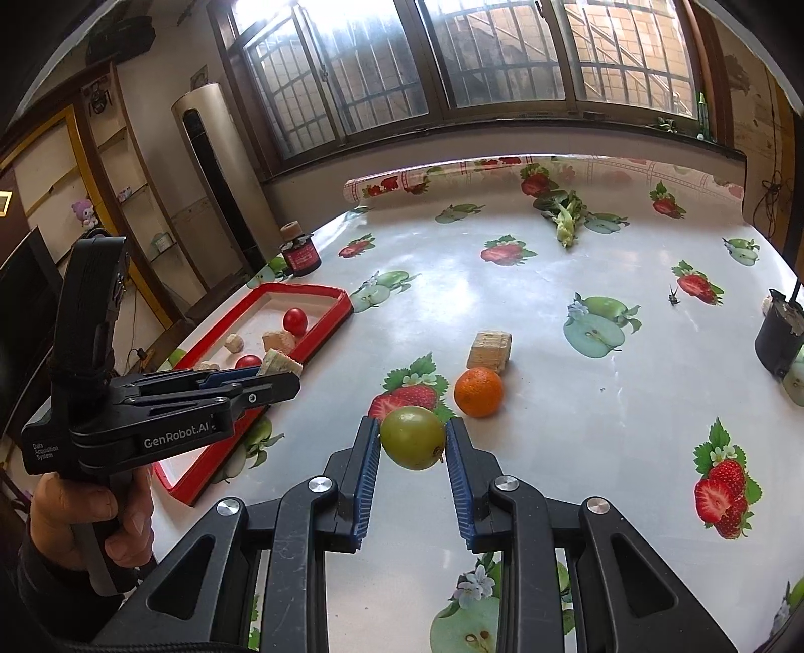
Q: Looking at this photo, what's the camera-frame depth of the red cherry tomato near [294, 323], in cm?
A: Depth: 34.7 cm.
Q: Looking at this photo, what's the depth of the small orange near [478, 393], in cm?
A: Depth: 20.8 cm.
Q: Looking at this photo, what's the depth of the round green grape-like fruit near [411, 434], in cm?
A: Depth: 10.9 cm.
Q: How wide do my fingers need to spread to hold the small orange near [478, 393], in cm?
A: About 3.5 cm.
